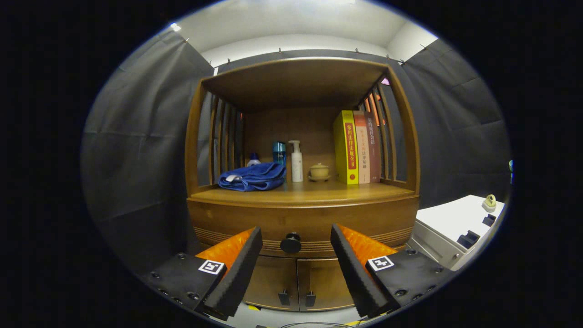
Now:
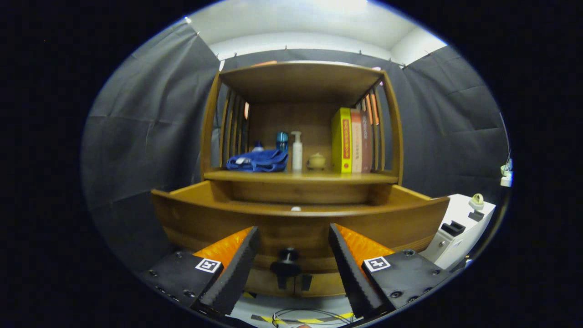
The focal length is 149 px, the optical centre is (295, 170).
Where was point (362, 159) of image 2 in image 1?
[370, 168]
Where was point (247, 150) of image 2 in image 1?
[242, 163]
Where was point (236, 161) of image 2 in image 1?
[226, 178]
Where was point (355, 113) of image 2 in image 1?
[359, 115]
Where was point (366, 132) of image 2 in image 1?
[373, 136]
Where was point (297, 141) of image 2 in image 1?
[295, 151]
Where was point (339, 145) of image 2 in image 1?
[343, 153]
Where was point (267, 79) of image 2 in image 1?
[256, 83]
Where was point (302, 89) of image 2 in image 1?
[297, 91]
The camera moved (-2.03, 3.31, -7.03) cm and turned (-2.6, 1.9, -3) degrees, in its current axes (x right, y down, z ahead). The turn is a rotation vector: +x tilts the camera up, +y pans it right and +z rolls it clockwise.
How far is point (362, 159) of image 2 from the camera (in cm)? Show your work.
Match in image 1: (370, 168)
Lens distortion: too large to triangulate
Estimated depth ≈ 53.4 cm
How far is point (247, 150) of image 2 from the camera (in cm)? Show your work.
Match in image 1: (242, 163)
Lens distortion: small
With the camera's turn undone = (242, 163) rotated by (2.6, -1.9, 3) degrees = (237, 153)
Disparity in x = 237 - 247 = -10 px
Pixels from centre = 237 - 295 = -58 px
Depth = (focal length · move right - pixels from centre · move ahead) / disparity = (149 · (-2.03) - (-58) · (-7.03)) / (-10) = (-302.47 - 407.74) / (-10) = -710.21 / (-10) = 71.0 cm
